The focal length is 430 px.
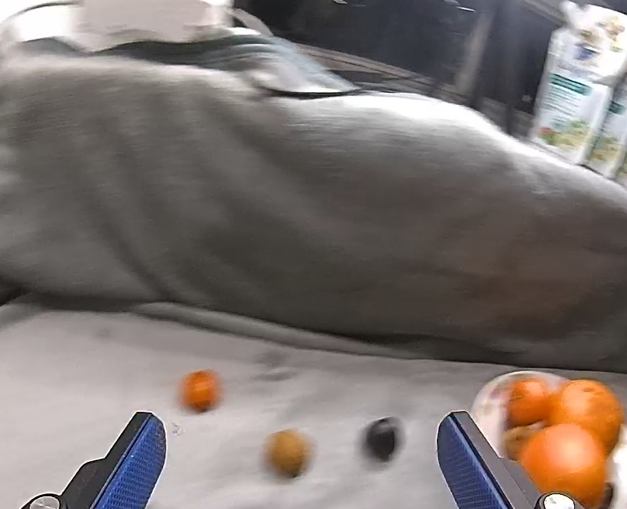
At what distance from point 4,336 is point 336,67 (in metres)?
0.925

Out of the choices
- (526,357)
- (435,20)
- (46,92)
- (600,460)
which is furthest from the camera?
(435,20)

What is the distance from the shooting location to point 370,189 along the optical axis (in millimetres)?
290

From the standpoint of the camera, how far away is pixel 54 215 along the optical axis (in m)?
0.287

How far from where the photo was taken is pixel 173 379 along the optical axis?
284 millimetres

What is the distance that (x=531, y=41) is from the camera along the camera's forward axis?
961 millimetres

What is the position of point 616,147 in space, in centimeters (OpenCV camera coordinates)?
(41.0, -15.8, 47.4)

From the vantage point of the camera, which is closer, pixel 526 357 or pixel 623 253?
pixel 623 253

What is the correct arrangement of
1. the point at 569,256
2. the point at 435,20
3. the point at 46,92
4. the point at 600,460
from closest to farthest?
the point at 600,460, the point at 46,92, the point at 569,256, the point at 435,20

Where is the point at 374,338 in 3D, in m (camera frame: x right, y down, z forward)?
(0.053, 0.071, 0.365)

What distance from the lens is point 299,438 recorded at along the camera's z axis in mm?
243

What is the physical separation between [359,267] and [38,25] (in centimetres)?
34.8

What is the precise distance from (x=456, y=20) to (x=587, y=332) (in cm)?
90.2

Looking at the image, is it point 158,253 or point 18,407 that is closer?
point 18,407

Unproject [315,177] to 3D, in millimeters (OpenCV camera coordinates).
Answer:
(1, -51, 285)

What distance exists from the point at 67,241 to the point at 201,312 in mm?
124

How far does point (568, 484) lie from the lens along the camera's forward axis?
0.194 m

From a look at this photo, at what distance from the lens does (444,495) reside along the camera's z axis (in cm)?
24.3

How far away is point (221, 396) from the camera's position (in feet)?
0.924

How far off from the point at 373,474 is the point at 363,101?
25.0 centimetres

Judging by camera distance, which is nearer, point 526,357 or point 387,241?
point 387,241

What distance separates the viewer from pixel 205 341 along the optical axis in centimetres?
32.7

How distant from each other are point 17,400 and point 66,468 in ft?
0.215
